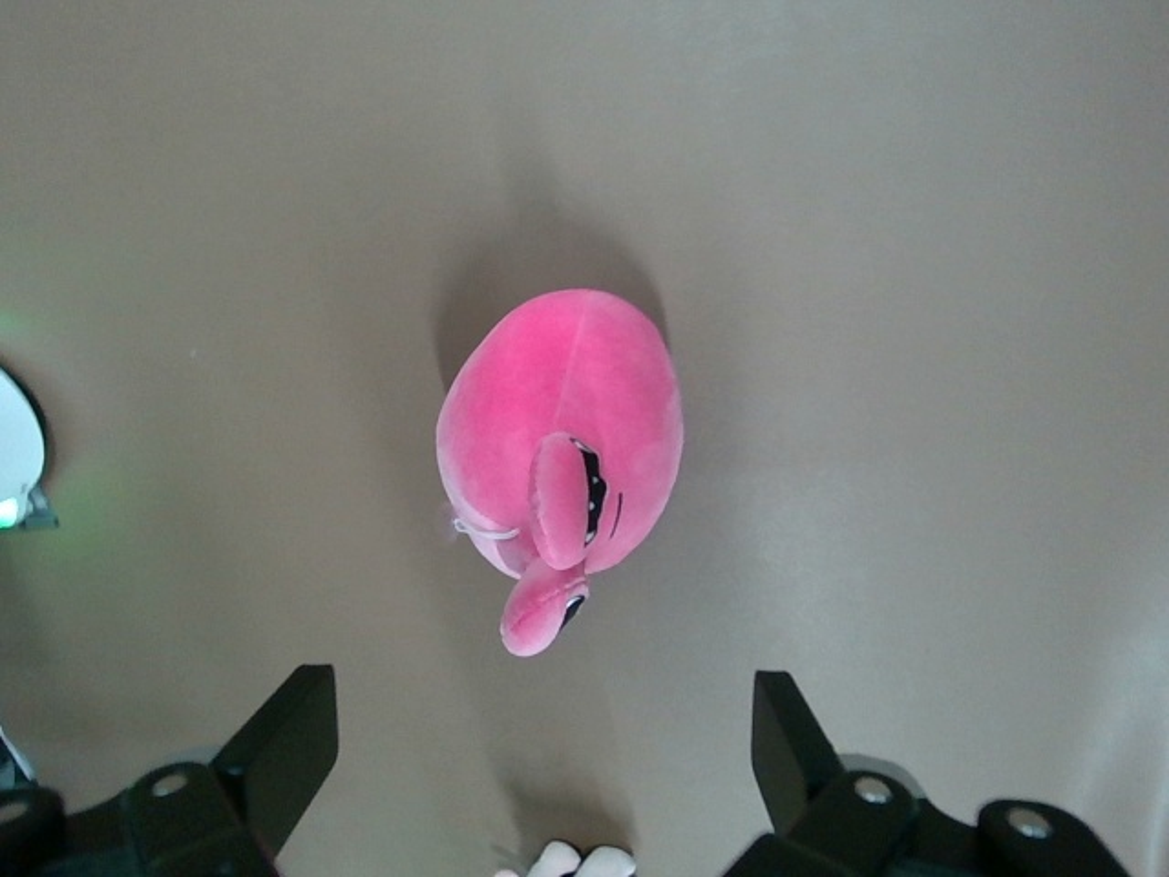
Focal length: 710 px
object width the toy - 166 mm
